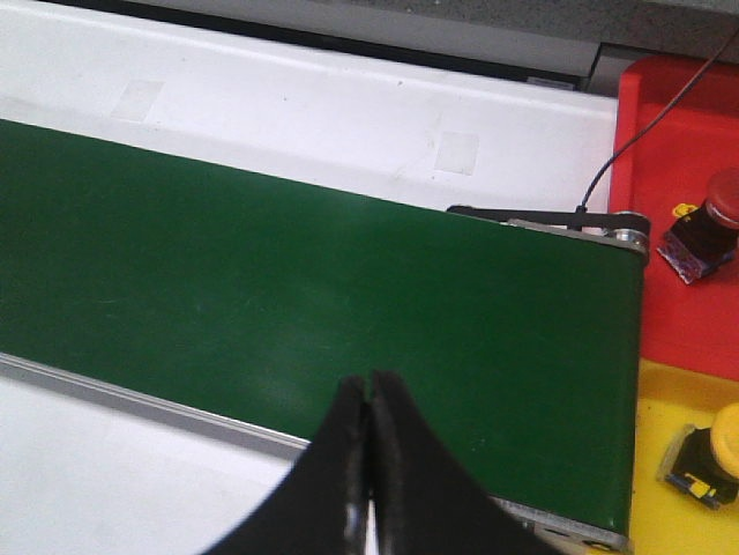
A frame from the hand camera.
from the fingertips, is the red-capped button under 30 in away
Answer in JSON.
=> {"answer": true}
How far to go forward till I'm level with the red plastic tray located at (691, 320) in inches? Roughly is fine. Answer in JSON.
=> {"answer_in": 9}
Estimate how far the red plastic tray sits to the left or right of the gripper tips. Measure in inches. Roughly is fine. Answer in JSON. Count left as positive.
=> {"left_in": -8}
